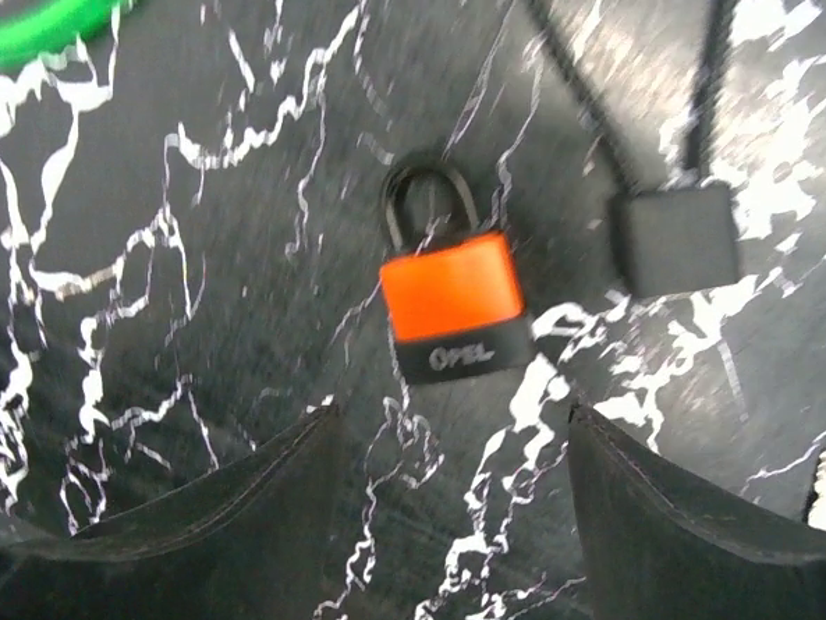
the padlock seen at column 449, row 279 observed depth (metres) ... 0.189
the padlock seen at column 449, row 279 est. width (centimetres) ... 4.2
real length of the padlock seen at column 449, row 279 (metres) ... 0.073
